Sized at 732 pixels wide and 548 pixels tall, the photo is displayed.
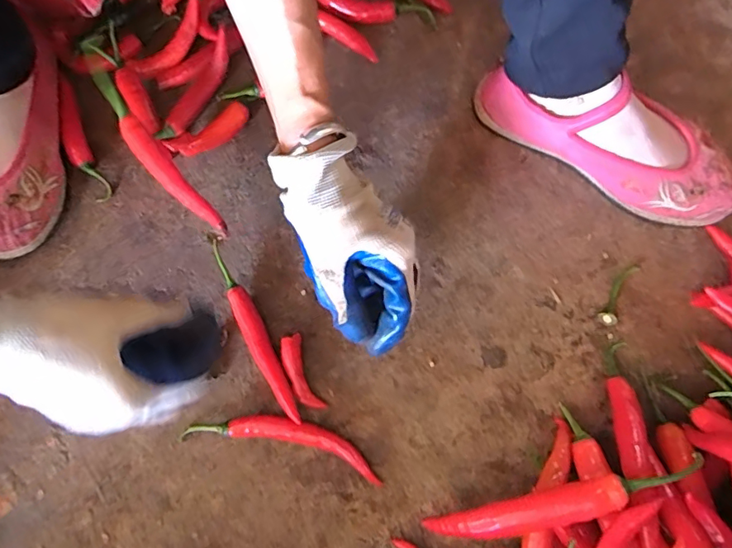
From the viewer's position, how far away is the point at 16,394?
0.269 meters

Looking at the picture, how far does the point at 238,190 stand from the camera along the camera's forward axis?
441 mm

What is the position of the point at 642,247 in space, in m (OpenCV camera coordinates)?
(0.238, -0.023, 0.425)

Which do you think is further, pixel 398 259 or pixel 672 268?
pixel 672 268

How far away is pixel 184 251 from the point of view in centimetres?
42.8

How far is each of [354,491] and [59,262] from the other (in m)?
0.312

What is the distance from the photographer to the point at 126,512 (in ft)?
1.219

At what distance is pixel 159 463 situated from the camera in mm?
382

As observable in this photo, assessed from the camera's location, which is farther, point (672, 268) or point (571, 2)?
point (672, 268)

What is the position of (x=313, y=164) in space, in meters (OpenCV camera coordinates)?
(-0.033, -0.068, 0.306)

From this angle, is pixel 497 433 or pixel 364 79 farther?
pixel 364 79

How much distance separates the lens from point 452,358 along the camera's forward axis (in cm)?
40.5

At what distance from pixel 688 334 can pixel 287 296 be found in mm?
332

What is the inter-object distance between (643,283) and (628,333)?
4.5 centimetres

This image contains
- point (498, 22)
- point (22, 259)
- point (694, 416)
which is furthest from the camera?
point (498, 22)

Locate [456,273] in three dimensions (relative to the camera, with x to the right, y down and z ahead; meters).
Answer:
(0.077, 0.000, 0.423)

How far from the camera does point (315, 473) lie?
382 millimetres

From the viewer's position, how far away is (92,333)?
0.267m

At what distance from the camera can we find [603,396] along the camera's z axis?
39.3 cm

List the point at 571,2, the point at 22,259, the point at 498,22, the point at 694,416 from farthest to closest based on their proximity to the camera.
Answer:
the point at 498,22
the point at 22,259
the point at 694,416
the point at 571,2

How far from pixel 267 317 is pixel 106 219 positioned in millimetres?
169

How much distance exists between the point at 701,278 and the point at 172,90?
498 mm
